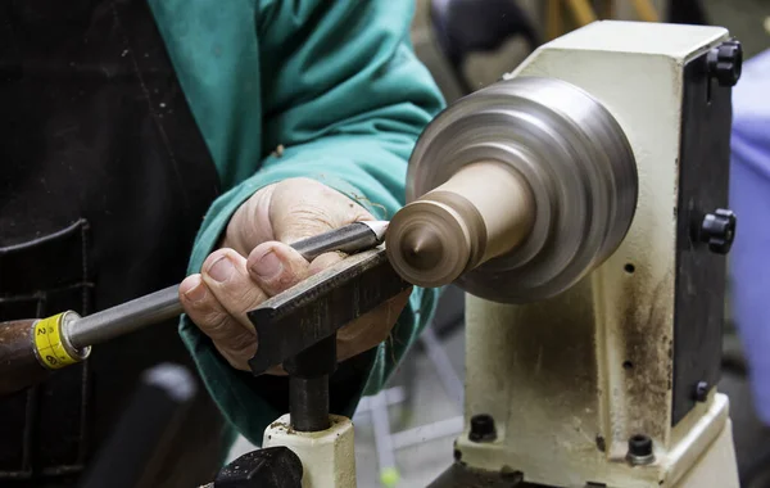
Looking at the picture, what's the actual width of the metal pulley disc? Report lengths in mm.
138 mm
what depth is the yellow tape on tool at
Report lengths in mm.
1010 mm
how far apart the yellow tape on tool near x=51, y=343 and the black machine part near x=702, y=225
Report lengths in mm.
435 mm
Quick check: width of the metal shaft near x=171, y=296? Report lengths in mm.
15 mm
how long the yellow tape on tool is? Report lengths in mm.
30 mm
